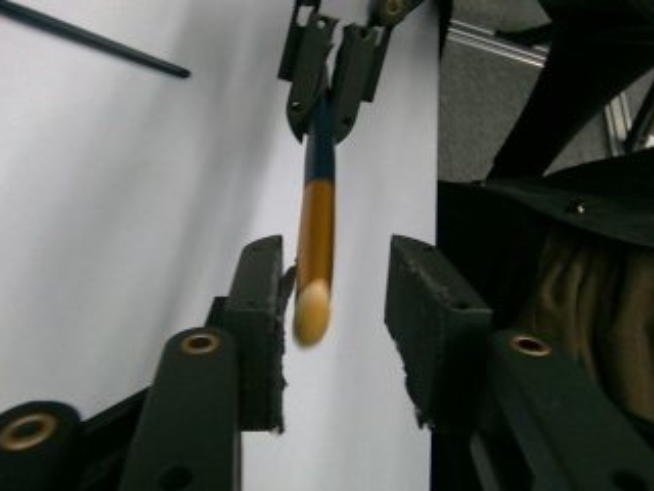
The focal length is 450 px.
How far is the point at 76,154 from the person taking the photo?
0.680 ft

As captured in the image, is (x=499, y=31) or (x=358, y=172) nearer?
(x=358, y=172)

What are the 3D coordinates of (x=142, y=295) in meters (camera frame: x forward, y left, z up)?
(0.189, 0.081, -0.022)

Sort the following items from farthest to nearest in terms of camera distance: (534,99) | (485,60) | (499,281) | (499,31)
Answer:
(499,31)
(485,60)
(534,99)
(499,281)

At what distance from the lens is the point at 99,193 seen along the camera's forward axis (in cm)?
20.2

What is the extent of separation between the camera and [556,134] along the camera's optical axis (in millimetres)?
470

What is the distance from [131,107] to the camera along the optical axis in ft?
0.737

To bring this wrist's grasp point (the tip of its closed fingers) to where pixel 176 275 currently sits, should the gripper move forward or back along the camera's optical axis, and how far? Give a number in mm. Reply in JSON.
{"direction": "forward", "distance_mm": 83}

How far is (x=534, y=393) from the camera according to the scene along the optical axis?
6.2 centimetres

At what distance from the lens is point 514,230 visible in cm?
36.6

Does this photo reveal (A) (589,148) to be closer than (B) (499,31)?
Yes

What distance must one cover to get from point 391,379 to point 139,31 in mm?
231

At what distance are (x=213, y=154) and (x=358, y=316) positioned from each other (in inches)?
4.31

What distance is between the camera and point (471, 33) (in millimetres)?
1440

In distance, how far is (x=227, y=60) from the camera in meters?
0.252

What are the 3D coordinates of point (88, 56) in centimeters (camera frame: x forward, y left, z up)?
(23.0, 12.9, 10.2)

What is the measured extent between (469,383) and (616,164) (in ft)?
1.110

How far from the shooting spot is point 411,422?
195mm

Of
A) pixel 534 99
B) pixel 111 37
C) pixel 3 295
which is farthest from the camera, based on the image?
pixel 534 99

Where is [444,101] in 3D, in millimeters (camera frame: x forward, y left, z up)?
(1272, -328, 406)

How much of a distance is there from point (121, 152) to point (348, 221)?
119mm

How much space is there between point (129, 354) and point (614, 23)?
1.298 ft

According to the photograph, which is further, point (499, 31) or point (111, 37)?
point (499, 31)

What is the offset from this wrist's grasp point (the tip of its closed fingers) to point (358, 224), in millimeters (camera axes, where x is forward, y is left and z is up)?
(117, -14, 19)

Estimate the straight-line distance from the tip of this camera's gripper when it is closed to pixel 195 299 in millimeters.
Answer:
102

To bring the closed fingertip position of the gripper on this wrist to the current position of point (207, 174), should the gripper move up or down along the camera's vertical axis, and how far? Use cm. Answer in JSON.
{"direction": "up", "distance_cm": 4.3}

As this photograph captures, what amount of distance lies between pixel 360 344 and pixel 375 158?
0.105 m
